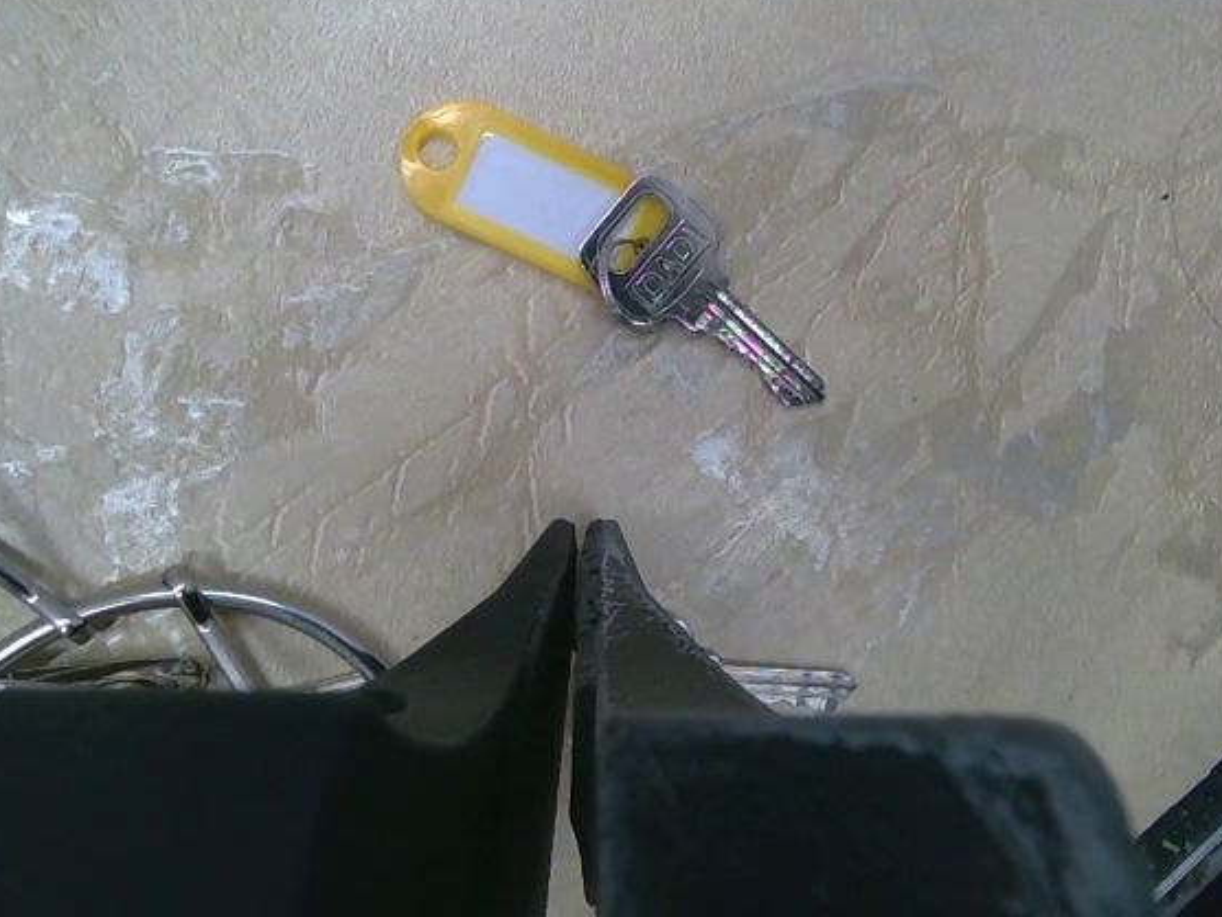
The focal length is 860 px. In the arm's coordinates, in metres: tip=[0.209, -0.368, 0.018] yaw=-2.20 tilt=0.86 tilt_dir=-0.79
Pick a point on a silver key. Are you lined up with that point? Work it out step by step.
Silver key: at (674, 281)
Spot straight below the gripper: (578, 536)
Gap right in the image ≈ 0.016 m
Gap up in the image ≈ 0.046 m
Image right, in the arm's axes = (cos(yaw), sin(yaw)) = (cos(-2.20), sin(-2.20)) = (-0.589, -0.808)
Image up, in the arm's axes = (-sin(yaw), cos(yaw)) = (0.808, -0.589)
Move = gap right * image right + gap up * image up = 0.016 * (-0.589, -0.808) + 0.046 * (0.808, -0.589) = (0.028, -0.040) m
New position = tip + move = (0.209, -0.368) + (0.028, -0.040) = (0.237, -0.408) m
Length of the move = sqrt(0.028^2 + (-0.040)^2) = 0.049 m
Lined up (within 0.02 m)? 0.049 >= 0.02, so no
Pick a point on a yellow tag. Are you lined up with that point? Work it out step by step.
Yellow tag: at (499, 180)
Spot straight below the gripper: (578, 536)
Gap right in the image ≈ -0.015 m
Gap up in the image ≈ 0.062 m
Image right, in the arm's axes = (cos(yaw), sin(yaw)) = (cos(-2.20), sin(-2.20)) = (-0.589, -0.808)
Image up, in the arm's axes = (-sin(yaw), cos(yaw)) = (0.808, -0.589)
Move = gap right * image right + gap up * image up = -0.015 * (-0.589, -0.808) + 0.062 * (0.808, -0.589) = (0.059, -0.024) m
New position = tip + move = (0.209, -0.368) + (0.059, -0.024) = (0.268, -0.392) m
Length of the move = sqrt(0.059^2 + (-0.024)^2) = 0.064 m
Lined up (within 0.02 m)? 0.064 >= 0.02, so no
